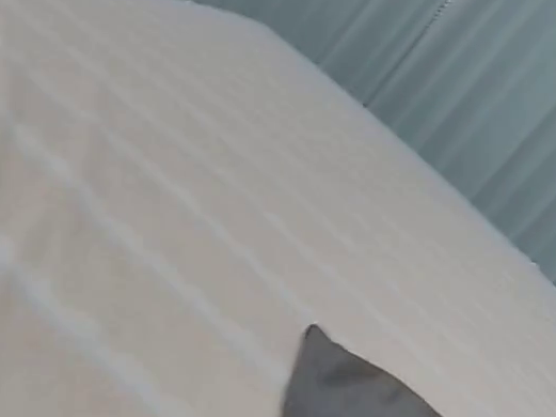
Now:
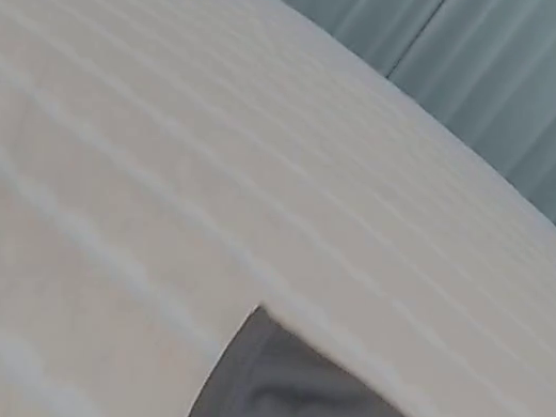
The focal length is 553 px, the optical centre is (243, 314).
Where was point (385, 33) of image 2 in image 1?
[367, 65]
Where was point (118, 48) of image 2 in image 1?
[159, 58]
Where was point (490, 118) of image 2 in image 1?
[460, 145]
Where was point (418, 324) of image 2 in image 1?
[389, 274]
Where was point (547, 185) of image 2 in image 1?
[510, 207]
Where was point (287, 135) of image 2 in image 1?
[288, 136]
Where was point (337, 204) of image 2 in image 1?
[328, 188]
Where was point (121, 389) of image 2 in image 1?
[194, 264]
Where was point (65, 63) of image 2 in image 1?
[125, 65]
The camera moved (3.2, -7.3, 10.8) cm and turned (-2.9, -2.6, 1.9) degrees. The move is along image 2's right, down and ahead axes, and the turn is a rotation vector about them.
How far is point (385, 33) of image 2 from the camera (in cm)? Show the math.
Same point in image 1: (367, 65)
Lens distortion: too large to triangulate
Depth: about 134.0 cm
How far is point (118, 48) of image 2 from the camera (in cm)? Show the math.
Same point in image 1: (159, 58)
Lens distortion: too large to triangulate
Depth: about 43.7 cm
